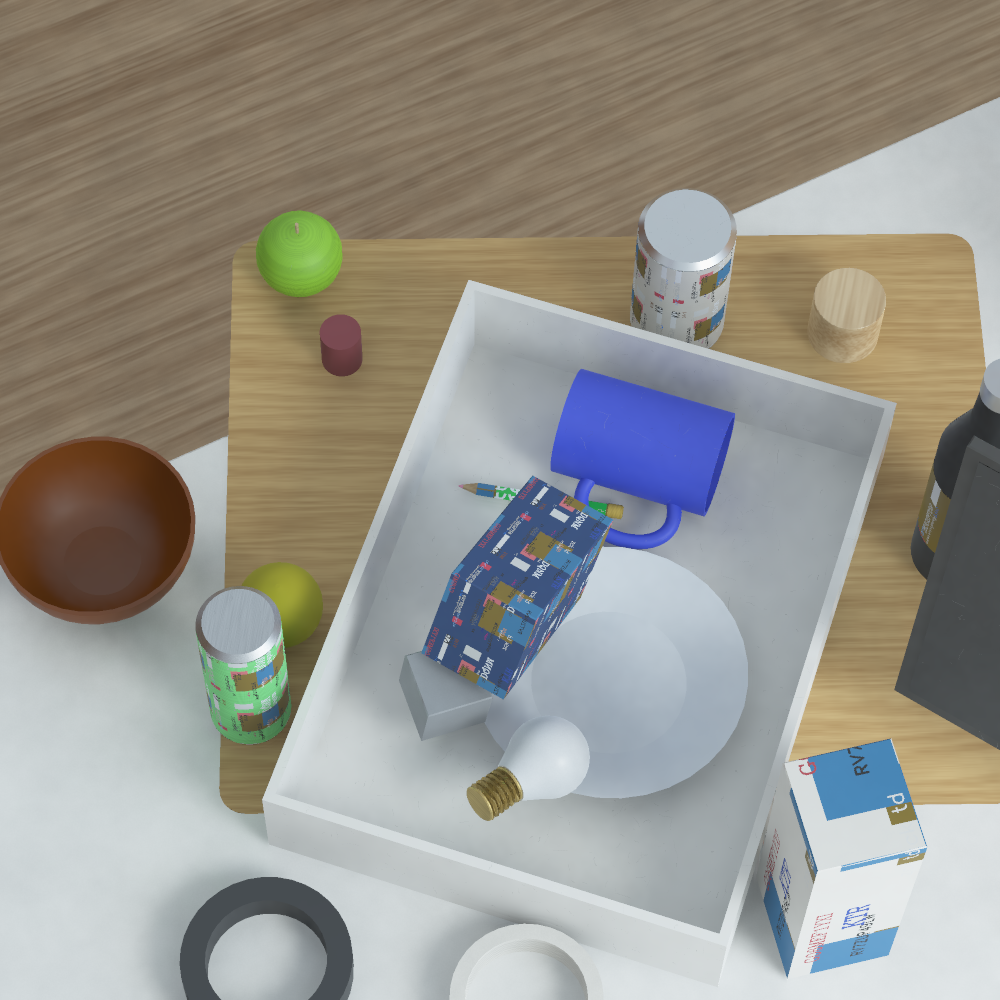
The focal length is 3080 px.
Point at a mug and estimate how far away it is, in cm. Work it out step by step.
Location: (641, 449)
Edges: (554, 444), (714, 490)
Span in the image = √((714 - 554)² + (490 - 444)²) = 166 px
Actual span ≈ 11.0 cm
Depth = focal length × actual span / span in the image = 3080 × 11.0 / 166 = 204.1 cm
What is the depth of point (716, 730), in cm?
199.4
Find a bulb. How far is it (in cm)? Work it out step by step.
Location: (533, 767)
Edges: (485, 819), (576, 728)
Span in the image = √((576 - 485)² + (819 - 728)²) = 129 px
Actual span ≈ 8.2 cm
Depth = focal length × actual span / span in the image = 3080 × 8.2 / 129 = 195.8 cm
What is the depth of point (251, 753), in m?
2.006
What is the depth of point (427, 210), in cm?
298.6
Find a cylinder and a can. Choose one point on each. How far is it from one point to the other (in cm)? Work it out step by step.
Cylinder: at (846, 315), depth ≈ 211.3 cm
Can: at (683, 266), depth ≈ 204.3 cm
Gap in the image plane ≈ 11.9 cm
Depth gap = 211.3 - 204.3 = 7.0 cm
Distance = √(gap in the image plane² + depth gap²) = √(11.9² + 7.0²) = 13.8 cm
